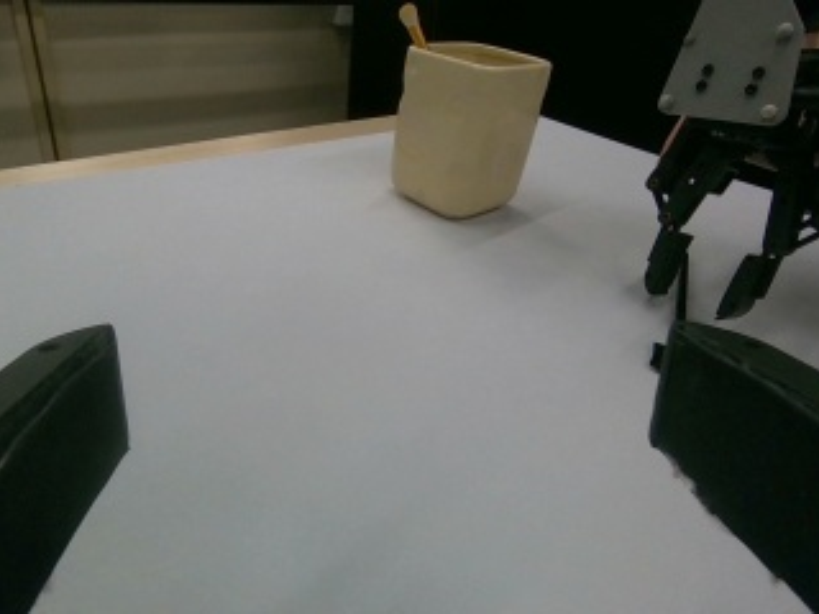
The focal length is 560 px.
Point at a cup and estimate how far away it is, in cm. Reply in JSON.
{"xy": [464, 126], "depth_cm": 37.4}
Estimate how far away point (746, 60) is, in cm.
25.5
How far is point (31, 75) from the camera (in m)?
1.307
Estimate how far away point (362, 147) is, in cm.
54.1
